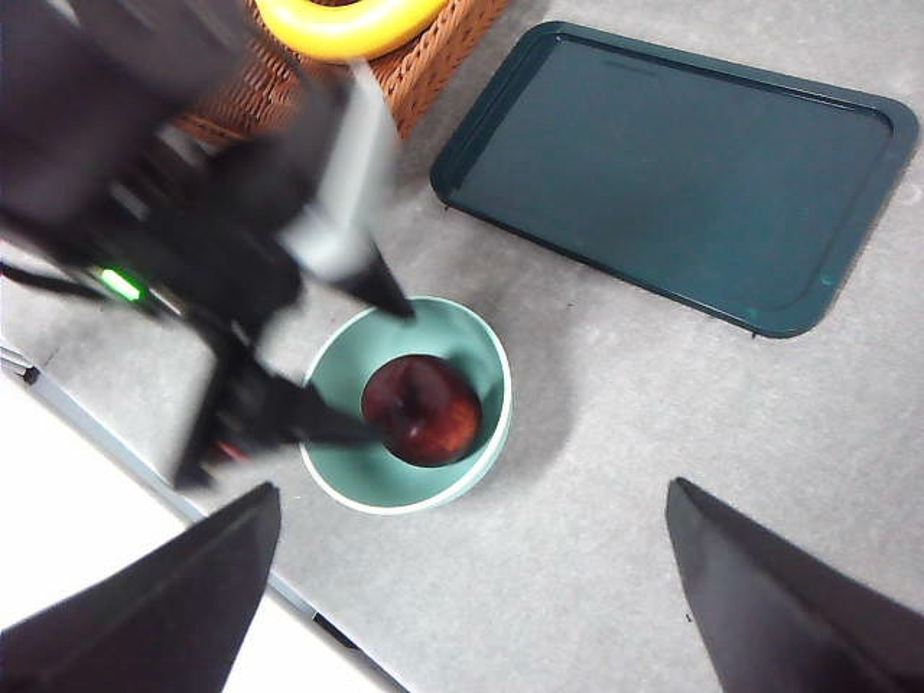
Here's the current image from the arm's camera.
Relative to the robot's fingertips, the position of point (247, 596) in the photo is lower.
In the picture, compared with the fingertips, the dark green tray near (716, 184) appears higher.
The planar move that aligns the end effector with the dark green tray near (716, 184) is 14.6 centimeters right and 2.0 centimeters up.
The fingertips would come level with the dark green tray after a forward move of 29.7 centimeters.
